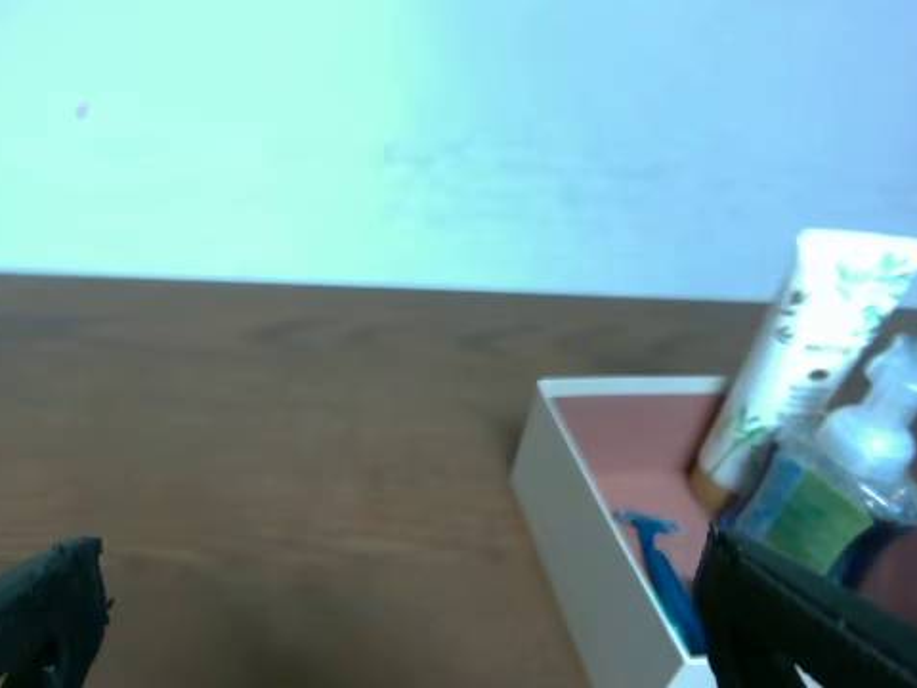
Is the white Pantene tube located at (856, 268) leftwards compared to the claw? Yes or no? Answer: No
Would the hand remain short of the white Pantene tube following a 55 cm forward move along its axis? Yes or no? Answer: No
